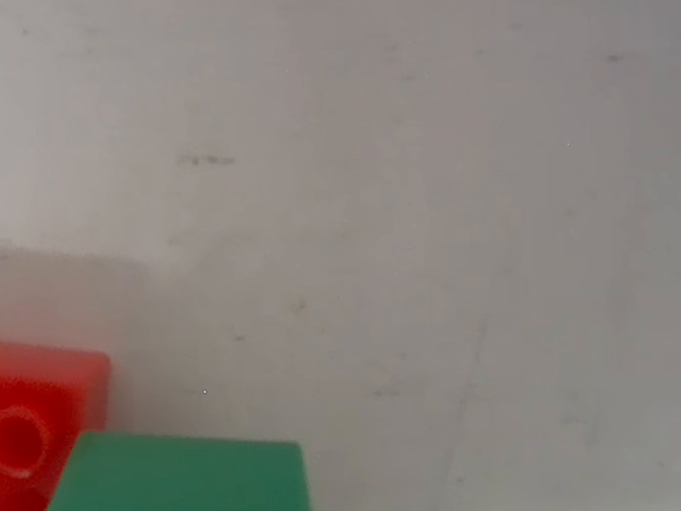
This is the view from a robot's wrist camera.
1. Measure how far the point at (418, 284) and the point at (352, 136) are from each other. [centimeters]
Close to 2.4 centimeters.
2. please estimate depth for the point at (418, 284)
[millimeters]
I'd estimate 113 millimeters.
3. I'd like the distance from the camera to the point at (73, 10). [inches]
Estimated at 4.0 inches.
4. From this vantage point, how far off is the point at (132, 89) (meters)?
Approximately 0.104 meters.
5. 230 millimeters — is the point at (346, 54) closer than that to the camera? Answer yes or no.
yes
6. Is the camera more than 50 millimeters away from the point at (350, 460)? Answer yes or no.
yes
